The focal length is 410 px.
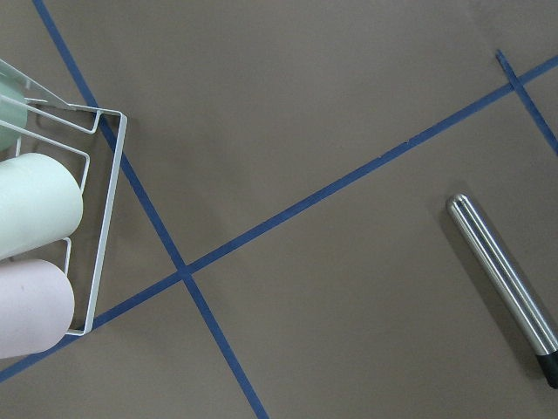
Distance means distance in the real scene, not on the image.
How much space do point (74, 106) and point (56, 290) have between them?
20.3 centimetres

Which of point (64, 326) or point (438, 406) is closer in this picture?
point (64, 326)

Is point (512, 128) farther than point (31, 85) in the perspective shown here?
Yes

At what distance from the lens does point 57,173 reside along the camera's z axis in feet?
1.045

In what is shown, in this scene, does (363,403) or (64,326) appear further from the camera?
(363,403)

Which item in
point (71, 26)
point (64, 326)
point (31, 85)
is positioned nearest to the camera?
point (64, 326)

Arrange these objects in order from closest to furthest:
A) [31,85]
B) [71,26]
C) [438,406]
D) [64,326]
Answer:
[64,326], [31,85], [438,406], [71,26]

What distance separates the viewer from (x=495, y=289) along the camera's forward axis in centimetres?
40.7

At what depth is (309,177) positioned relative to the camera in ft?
1.374

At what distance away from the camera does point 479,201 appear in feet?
1.367

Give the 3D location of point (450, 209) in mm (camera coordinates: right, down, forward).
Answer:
(173, -3, 411)

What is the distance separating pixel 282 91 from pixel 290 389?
0.304 metres

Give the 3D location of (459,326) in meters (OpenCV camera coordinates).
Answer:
(0.181, 0.115, 0.407)

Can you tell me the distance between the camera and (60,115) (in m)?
0.422

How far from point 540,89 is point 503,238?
0.537 feet

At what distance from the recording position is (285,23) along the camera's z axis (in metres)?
0.432

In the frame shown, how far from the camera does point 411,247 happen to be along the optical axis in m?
0.413

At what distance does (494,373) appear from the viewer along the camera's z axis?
0.403 m

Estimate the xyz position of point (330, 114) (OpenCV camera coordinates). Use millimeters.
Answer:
(54, -101, 424)

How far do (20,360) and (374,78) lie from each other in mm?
461

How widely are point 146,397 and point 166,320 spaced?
0.077 meters

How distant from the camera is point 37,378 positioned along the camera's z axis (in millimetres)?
402

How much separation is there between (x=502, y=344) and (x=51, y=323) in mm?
411
